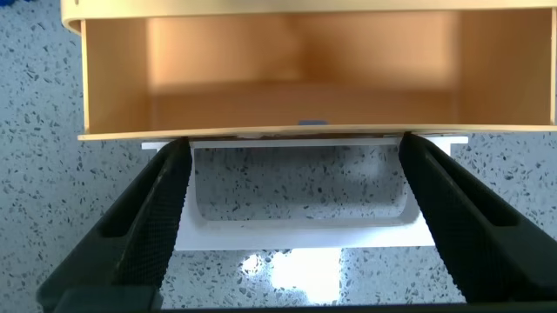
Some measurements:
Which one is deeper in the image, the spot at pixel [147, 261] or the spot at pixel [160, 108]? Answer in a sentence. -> The spot at pixel [160, 108] is further.
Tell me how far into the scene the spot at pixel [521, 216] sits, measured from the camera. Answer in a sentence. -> It's 7.4 cm away.
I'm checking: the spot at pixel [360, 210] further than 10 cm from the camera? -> Yep.
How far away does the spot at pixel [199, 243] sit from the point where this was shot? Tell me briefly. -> Roughly 14.4 cm from the viewpoint.
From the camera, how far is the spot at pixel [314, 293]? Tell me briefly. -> Roughly 18.5 cm from the viewpoint.
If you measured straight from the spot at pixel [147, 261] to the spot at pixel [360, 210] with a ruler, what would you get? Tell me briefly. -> Looks like 14.0 cm.
